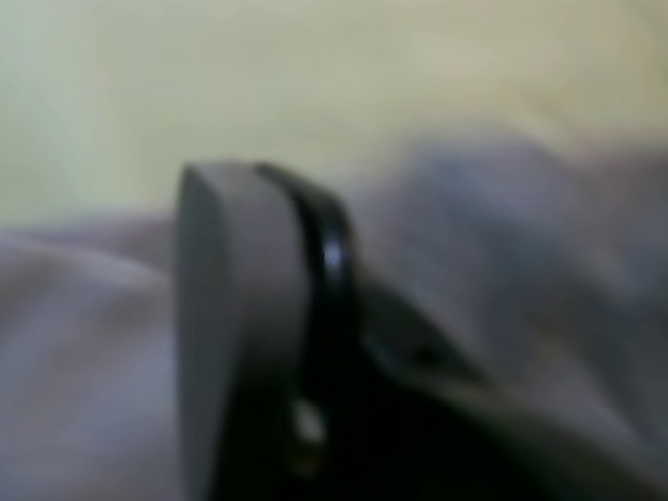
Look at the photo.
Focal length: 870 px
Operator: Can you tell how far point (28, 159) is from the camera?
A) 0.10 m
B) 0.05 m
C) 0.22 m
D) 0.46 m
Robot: C
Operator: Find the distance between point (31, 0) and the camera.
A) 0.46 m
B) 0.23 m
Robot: B
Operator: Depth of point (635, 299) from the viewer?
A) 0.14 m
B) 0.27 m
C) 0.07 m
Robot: B
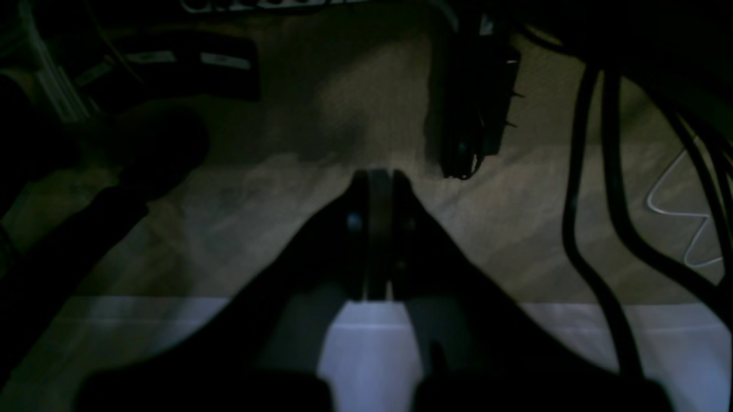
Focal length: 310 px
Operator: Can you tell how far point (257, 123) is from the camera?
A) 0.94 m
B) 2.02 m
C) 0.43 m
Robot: C
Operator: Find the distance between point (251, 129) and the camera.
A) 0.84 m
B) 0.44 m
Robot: B
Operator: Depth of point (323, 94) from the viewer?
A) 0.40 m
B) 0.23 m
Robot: A
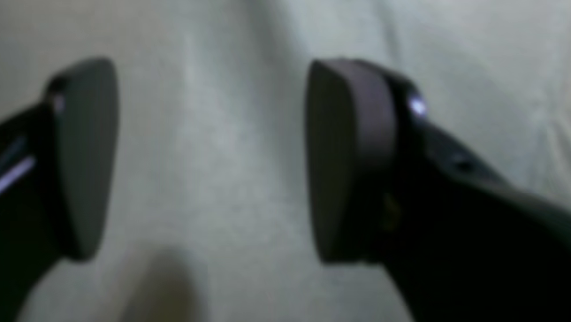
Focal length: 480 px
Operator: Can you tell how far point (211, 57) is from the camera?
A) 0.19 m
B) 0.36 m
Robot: A
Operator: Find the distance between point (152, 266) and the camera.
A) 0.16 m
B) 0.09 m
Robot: A
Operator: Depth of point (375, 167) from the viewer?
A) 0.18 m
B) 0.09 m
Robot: B
